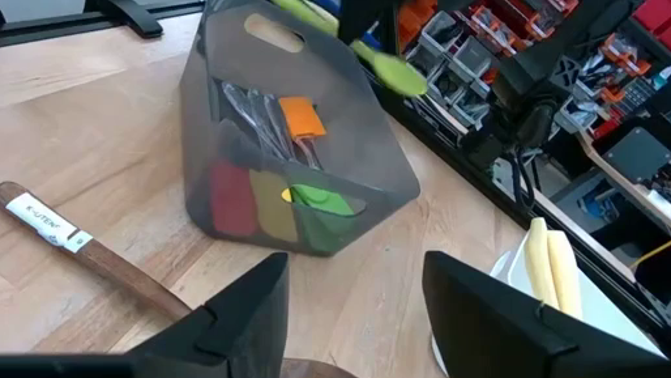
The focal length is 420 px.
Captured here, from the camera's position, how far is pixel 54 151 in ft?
0.757

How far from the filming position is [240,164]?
22.0 centimetres

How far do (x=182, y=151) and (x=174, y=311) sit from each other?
0.125m

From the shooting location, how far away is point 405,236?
1.296ft

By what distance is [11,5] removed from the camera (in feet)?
0.931

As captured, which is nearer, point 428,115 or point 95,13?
point 95,13

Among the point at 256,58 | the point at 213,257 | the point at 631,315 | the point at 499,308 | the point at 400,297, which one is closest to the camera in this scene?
the point at 499,308

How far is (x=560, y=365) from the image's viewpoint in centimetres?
5.7

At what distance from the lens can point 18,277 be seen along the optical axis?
179 millimetres

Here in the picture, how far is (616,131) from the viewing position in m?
1.882

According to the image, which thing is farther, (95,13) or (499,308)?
(95,13)

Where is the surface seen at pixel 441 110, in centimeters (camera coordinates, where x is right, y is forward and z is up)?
(15.5, 63.1, 11.5)

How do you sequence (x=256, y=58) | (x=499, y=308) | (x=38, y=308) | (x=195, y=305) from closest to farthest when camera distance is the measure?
(x=499, y=308) → (x=38, y=308) → (x=195, y=305) → (x=256, y=58)

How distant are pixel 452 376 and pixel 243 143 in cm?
15.6

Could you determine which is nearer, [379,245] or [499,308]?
[499,308]

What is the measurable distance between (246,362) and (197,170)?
0.646 ft

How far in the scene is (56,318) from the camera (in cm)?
17.8

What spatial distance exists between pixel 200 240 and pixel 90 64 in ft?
0.516

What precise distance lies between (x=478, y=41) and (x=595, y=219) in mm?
1595

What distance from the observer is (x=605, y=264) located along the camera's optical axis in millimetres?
631

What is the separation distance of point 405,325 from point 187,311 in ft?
0.550

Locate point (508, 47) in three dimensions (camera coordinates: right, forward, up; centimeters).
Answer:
(76.8, 192.5, 62.9)

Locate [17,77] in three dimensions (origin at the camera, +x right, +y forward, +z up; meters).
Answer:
(-0.195, 0.248, 0.068)
